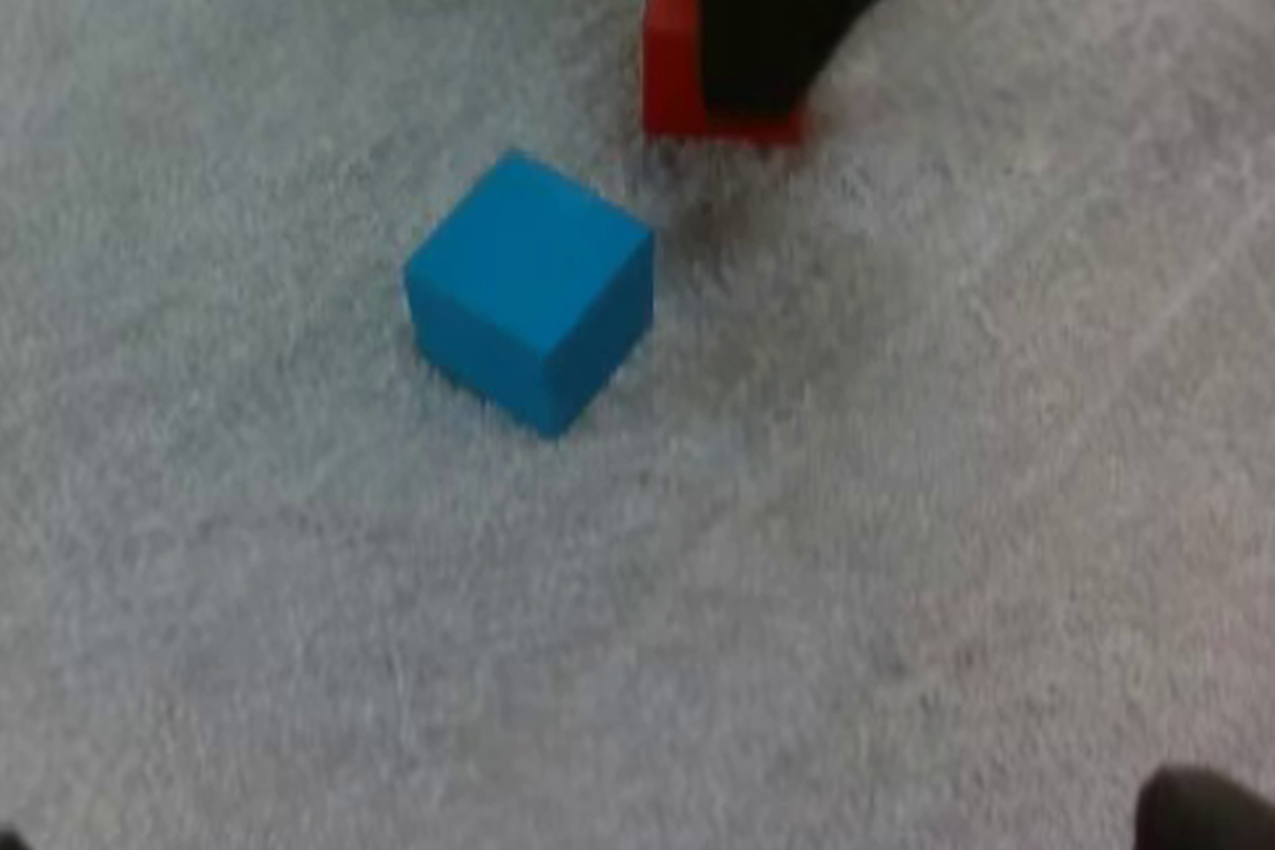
Operator: I'd like to know the width of the blue cube. (in millimeters) Number only.
Robot: 54
Operator: Camera-to-blue cube range, in millimeters? Number only.
Robot: 342
